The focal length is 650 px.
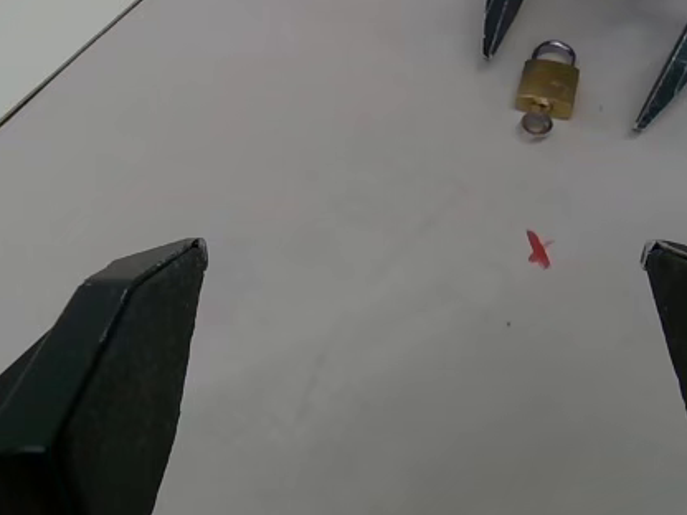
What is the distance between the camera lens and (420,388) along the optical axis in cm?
20.3

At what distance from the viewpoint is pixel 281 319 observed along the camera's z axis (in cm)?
21.9

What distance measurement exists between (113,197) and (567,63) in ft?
0.630

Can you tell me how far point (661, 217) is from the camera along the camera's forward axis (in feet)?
0.754

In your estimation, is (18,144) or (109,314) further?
(18,144)

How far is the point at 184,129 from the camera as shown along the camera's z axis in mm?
266

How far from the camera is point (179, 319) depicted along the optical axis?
92mm

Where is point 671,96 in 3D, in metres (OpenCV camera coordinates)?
(0.126, -0.062, 0.242)

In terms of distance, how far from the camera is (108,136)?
26.7cm

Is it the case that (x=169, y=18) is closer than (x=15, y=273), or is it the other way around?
(x=15, y=273)

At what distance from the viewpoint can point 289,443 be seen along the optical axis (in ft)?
0.645

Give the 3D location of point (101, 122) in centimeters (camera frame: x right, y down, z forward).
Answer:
(-10.0, -5.6, 27.1)

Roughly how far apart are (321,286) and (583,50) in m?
0.156

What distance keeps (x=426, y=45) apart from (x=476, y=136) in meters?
0.054

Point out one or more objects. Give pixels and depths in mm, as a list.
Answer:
- padlock (549, 86): 255 mm

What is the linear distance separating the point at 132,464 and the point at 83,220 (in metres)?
0.190

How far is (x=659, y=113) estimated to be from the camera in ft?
0.808

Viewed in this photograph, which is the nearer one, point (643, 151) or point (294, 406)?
point (294, 406)
